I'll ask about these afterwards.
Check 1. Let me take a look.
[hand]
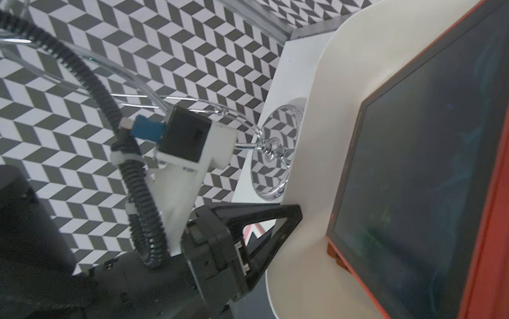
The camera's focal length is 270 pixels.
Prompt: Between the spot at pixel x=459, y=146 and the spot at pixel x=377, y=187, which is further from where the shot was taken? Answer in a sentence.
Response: Between the spot at pixel x=459, y=146 and the spot at pixel x=377, y=187, the one that lies farther from the camera is the spot at pixel x=377, y=187.

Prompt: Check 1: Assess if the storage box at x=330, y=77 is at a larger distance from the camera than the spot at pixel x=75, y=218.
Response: No

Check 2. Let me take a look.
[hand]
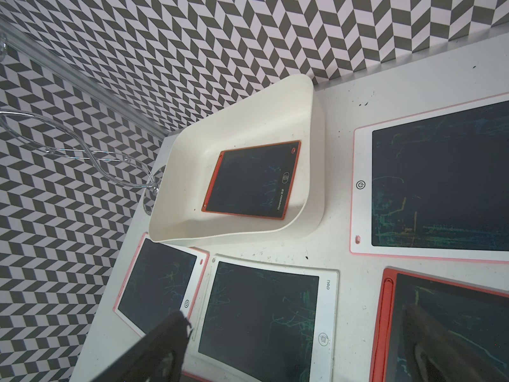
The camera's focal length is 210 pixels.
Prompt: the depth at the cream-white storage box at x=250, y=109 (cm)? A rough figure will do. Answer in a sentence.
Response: The cream-white storage box at x=250, y=109 has a depth from the camera of 44 cm.

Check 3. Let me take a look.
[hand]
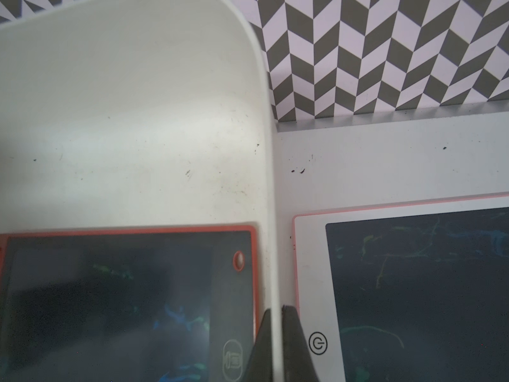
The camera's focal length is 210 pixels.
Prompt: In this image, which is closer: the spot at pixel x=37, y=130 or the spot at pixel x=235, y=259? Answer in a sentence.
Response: In the comparison between the spot at pixel x=37, y=130 and the spot at pixel x=235, y=259, the closer to the camera is the spot at pixel x=235, y=259.

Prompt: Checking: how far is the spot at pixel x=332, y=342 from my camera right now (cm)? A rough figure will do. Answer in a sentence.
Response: From the look of it, the spot at pixel x=332, y=342 is 15 cm from the camera.

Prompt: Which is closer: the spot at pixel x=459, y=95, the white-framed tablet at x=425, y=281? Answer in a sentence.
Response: Between the spot at pixel x=459, y=95 and the white-framed tablet at x=425, y=281, the lens is nearest to the white-framed tablet at x=425, y=281.

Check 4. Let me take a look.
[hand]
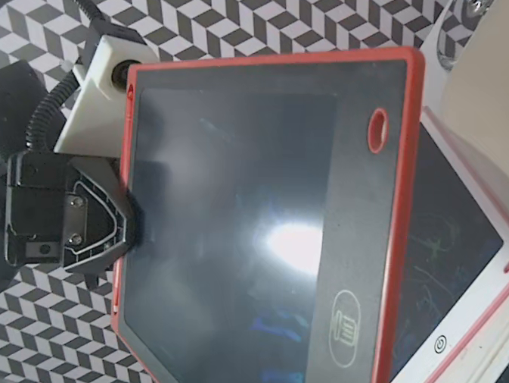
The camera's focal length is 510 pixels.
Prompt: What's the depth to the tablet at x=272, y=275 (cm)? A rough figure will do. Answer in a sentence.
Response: The depth at the tablet at x=272, y=275 is 18 cm.

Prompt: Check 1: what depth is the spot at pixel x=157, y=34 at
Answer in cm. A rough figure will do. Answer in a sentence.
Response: Relative to the camera, the spot at pixel x=157, y=34 sits at a depth of 54 cm.

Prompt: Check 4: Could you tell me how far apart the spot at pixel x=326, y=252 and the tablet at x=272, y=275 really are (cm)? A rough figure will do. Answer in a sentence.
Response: As the crow flies, the spot at pixel x=326, y=252 to the tablet at x=272, y=275 is 3 cm.

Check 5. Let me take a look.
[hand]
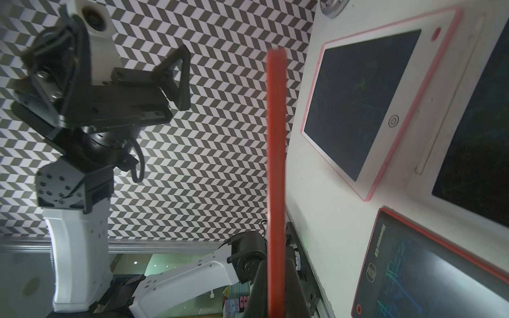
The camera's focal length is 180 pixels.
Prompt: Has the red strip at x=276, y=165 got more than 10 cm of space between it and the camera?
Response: No

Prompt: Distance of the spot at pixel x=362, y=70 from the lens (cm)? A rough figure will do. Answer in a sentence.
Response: The spot at pixel x=362, y=70 appears at a camera distance of 25 cm.

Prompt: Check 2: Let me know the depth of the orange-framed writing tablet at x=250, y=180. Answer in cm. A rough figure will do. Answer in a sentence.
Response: In camera coordinates, the orange-framed writing tablet at x=250, y=180 has a depth of 44 cm.

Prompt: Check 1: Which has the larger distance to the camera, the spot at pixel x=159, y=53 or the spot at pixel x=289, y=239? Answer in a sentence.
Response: Seen from the camera, of the spot at pixel x=159, y=53 and the spot at pixel x=289, y=239 the further one is the spot at pixel x=159, y=53.

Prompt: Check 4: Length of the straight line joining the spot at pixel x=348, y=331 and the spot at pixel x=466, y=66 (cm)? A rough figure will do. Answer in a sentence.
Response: The spot at pixel x=348, y=331 and the spot at pixel x=466, y=66 sit about 27 cm from each other.

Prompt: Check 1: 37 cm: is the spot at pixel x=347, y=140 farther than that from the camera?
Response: No

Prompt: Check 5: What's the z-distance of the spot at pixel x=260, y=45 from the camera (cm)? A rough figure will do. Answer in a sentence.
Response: From the lens, the spot at pixel x=260, y=45 is about 53 cm away.

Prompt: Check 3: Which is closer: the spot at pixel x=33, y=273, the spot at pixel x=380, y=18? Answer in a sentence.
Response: Between the spot at pixel x=33, y=273 and the spot at pixel x=380, y=18, the lens is nearest to the spot at pixel x=33, y=273.

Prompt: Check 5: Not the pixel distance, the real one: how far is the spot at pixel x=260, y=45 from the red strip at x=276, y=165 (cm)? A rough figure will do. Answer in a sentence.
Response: Measured in 3D, the distance from the spot at pixel x=260, y=45 to the red strip at x=276, y=165 is 58 cm.

